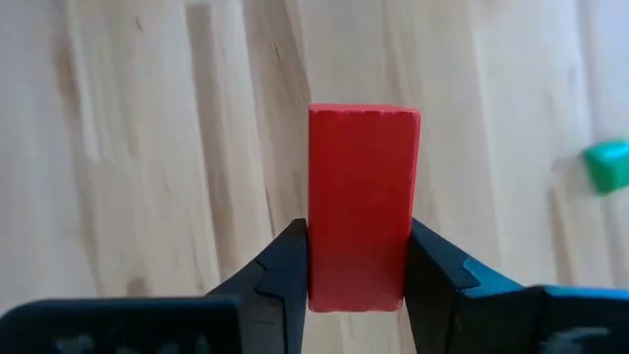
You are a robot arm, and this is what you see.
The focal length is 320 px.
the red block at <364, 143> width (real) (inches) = 1.1
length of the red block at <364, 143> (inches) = 2.4
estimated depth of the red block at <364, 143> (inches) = 3.2
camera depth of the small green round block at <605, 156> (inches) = 9.5
